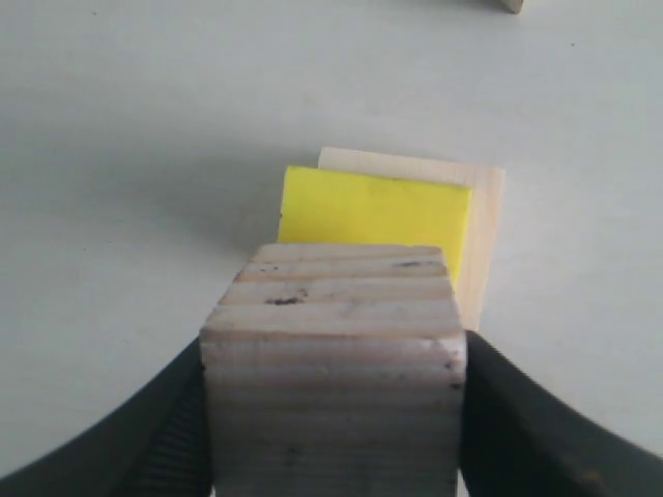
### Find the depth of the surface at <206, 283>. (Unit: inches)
13.3 in

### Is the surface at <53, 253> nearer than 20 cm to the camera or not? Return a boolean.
false

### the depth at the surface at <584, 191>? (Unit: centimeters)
27.2 cm

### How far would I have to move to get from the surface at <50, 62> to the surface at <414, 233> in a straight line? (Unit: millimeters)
313 mm

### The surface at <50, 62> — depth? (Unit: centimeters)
35.2 cm

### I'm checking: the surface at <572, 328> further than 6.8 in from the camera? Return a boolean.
true

